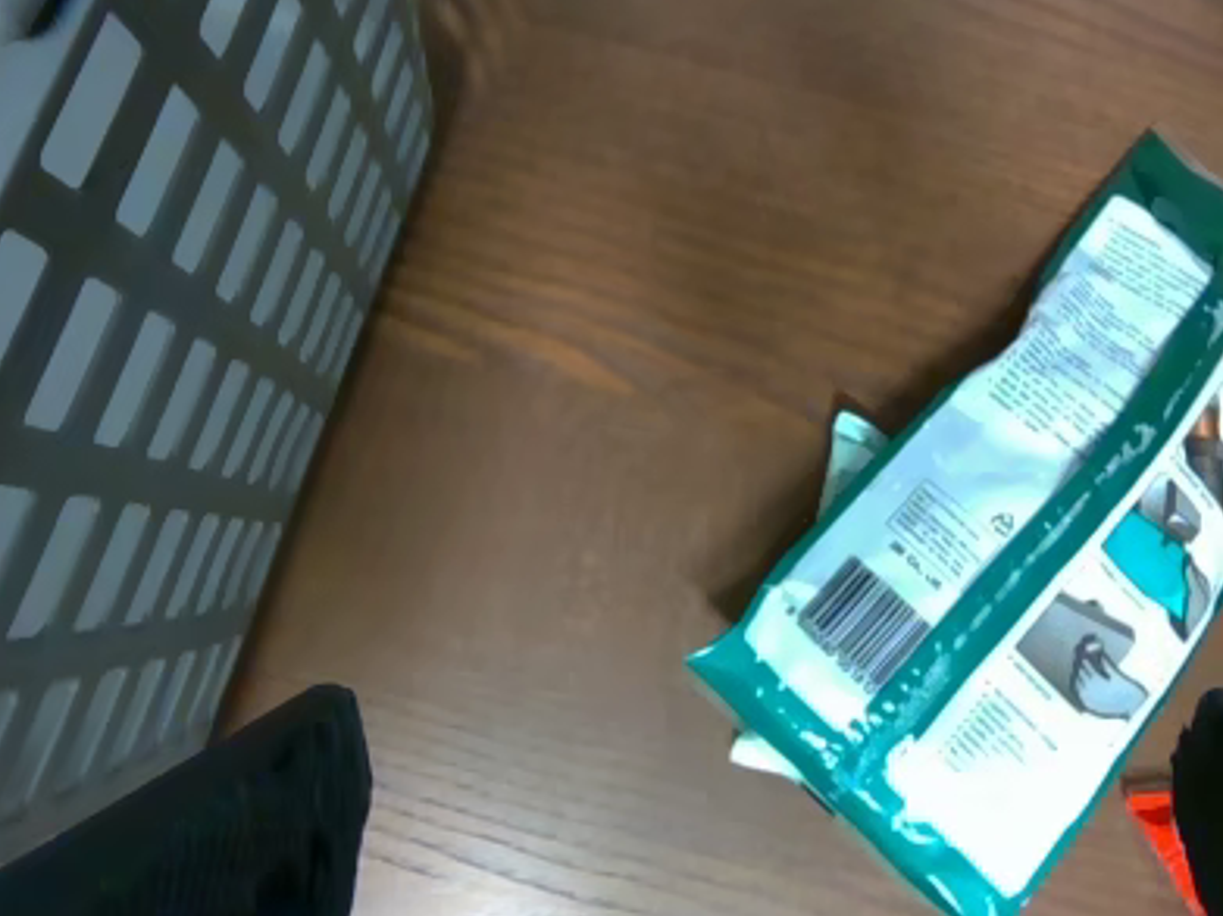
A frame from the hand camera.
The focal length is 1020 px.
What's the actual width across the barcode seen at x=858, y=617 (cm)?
3.6 cm

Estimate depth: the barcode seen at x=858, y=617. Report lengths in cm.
33.8 cm

